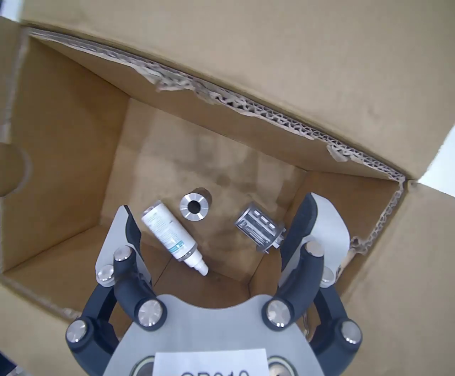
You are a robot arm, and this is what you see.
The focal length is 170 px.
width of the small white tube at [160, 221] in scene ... 0.038m
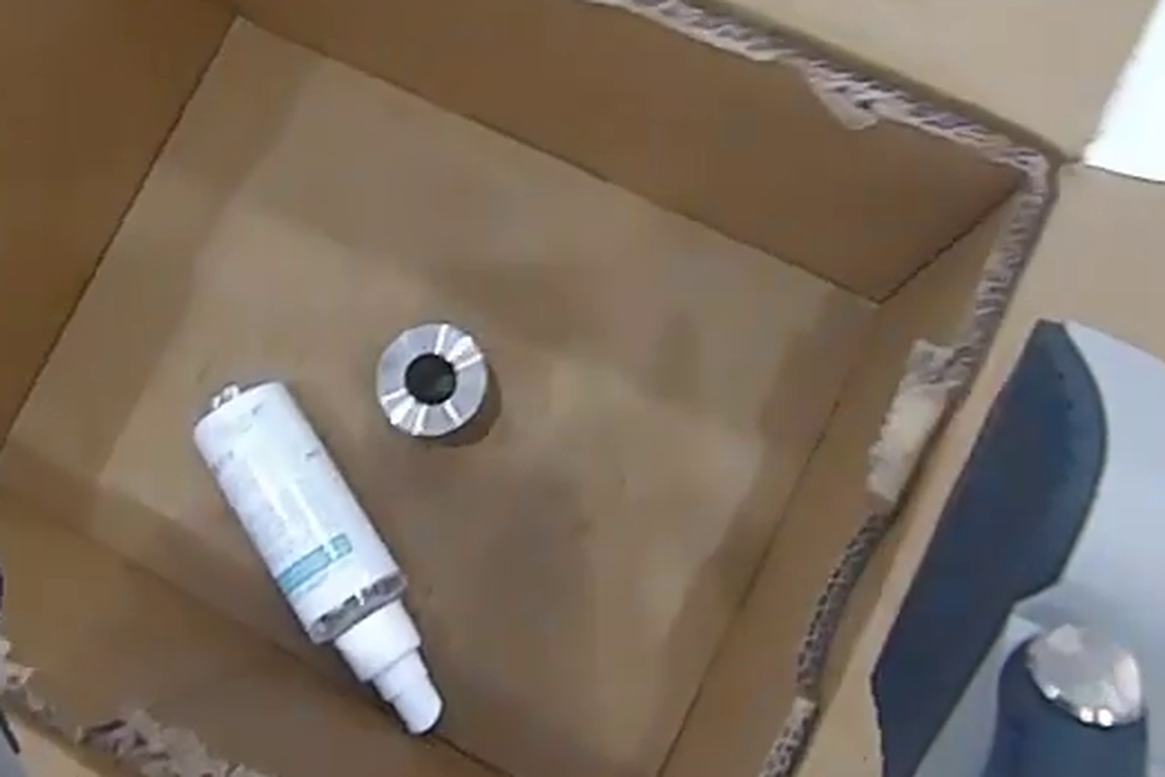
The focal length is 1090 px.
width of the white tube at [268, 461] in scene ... 0.038m
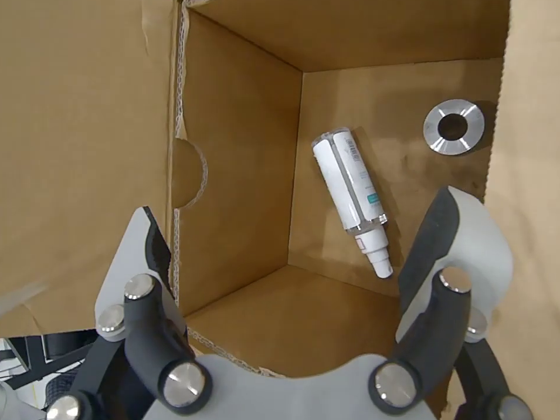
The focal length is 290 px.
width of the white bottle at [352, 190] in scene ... 0.038m
